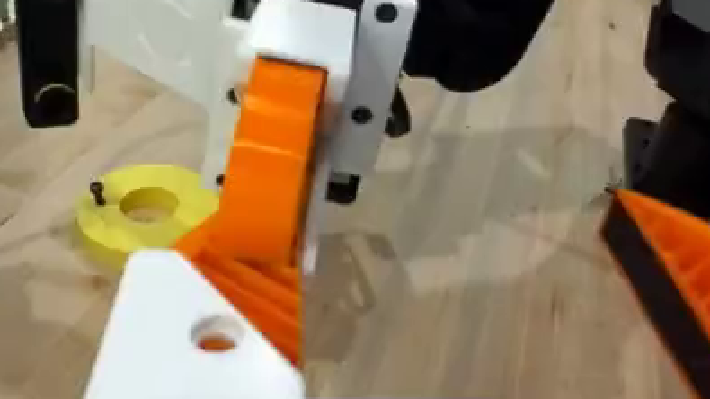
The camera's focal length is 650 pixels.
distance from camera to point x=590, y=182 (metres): 0.523
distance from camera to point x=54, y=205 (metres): 0.420
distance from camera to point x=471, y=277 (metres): 0.420
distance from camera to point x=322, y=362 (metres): 0.353
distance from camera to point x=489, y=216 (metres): 0.473
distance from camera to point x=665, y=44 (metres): 0.430
